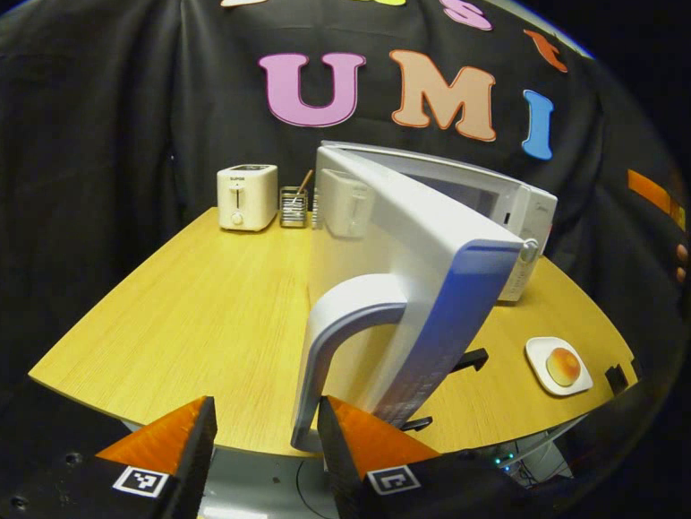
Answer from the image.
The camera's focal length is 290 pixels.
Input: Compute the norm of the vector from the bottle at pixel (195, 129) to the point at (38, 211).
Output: not in view
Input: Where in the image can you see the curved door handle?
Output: (343, 329)
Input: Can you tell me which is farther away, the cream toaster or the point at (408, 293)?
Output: the cream toaster
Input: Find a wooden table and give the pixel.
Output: (195, 311)
